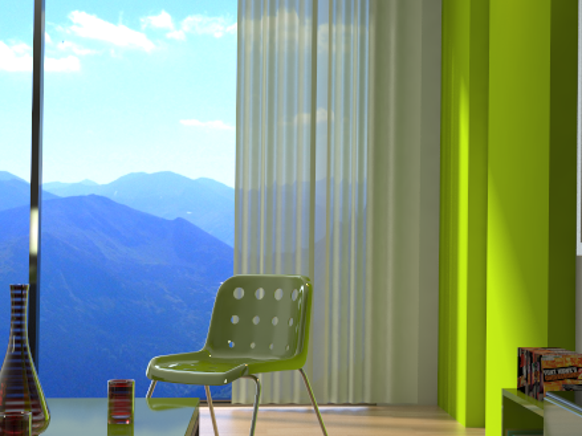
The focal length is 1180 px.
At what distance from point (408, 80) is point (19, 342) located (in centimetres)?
383

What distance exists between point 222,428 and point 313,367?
908mm

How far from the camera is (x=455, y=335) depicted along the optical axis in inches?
237

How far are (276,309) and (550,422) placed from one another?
2.60 m

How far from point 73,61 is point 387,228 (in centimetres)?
705

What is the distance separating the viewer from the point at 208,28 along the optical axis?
12.8 m

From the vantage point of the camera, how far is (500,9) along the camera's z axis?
16.5 feet

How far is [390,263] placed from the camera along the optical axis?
646cm

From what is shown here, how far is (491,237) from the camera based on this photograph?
5.15 meters

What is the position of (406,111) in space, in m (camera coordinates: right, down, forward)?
(0.64, -0.59, 6.51)

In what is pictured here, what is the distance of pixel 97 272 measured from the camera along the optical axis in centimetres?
1269

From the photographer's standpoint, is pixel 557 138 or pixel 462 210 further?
pixel 462 210

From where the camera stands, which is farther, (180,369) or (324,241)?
(324,241)

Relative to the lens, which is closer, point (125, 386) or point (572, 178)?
point (125, 386)

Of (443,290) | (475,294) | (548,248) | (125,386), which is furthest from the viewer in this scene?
(443,290)

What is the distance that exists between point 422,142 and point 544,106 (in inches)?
95.3

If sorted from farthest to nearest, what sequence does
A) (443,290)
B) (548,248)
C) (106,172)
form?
(106,172), (443,290), (548,248)

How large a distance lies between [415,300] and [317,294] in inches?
21.3

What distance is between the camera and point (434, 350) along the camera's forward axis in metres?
6.60

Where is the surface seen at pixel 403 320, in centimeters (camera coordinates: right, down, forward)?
(62, 57, 647)

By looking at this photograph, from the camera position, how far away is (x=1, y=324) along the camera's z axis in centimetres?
1253

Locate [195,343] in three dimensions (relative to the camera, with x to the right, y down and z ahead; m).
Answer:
(-1.01, 1.35, 12.72)

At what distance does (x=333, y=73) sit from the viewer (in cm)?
654
